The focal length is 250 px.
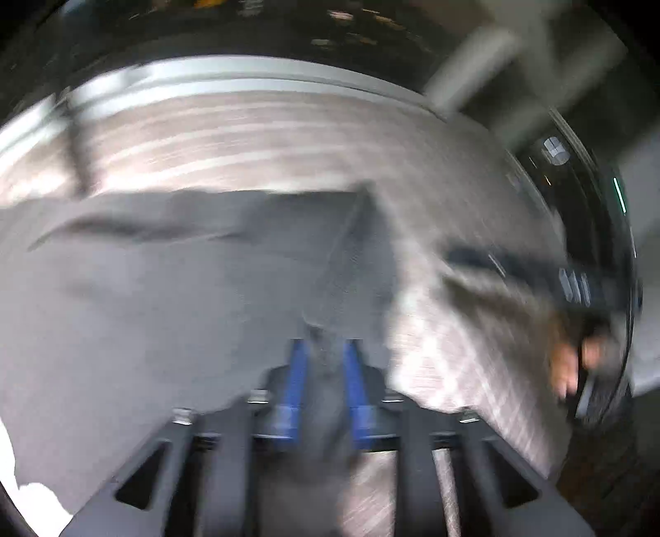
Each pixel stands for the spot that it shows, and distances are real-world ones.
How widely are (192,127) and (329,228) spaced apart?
150mm

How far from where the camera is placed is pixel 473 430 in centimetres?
5.7

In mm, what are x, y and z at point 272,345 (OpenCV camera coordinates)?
(-31, 37, 134)

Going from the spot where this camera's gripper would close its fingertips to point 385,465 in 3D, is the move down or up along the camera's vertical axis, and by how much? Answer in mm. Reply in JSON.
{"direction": "down", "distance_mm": 88}

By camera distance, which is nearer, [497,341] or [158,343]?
[158,343]

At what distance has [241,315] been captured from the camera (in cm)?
13.4

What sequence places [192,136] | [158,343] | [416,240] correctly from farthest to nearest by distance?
1. [416,240]
2. [192,136]
3. [158,343]

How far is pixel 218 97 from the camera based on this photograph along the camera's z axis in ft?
0.628

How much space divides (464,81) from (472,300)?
498 mm

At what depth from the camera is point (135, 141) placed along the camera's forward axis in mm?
138

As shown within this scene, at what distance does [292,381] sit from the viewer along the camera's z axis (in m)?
0.084

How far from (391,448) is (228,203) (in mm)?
163

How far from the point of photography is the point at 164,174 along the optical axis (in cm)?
14.2

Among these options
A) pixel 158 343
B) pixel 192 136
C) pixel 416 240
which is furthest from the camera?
pixel 416 240

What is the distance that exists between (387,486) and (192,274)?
0.600 feet

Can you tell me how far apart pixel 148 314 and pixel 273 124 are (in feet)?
0.639

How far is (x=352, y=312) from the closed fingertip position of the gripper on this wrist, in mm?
40

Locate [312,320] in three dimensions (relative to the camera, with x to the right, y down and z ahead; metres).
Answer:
(-0.010, 0.026, 0.151)

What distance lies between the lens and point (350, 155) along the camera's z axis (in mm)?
231

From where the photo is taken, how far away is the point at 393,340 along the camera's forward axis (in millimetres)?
170

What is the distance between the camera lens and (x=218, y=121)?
7.06 inches

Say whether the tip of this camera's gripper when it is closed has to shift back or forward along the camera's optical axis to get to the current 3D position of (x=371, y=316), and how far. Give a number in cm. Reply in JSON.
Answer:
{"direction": "forward", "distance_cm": 4.0}

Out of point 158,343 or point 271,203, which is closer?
point 158,343

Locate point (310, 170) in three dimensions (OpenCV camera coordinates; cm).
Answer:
(-1.5, -8.9, 19.9)

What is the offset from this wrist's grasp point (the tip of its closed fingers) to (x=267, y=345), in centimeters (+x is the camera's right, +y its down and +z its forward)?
(-3.3, 0.3, 0.2)

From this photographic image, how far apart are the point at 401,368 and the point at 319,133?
224mm
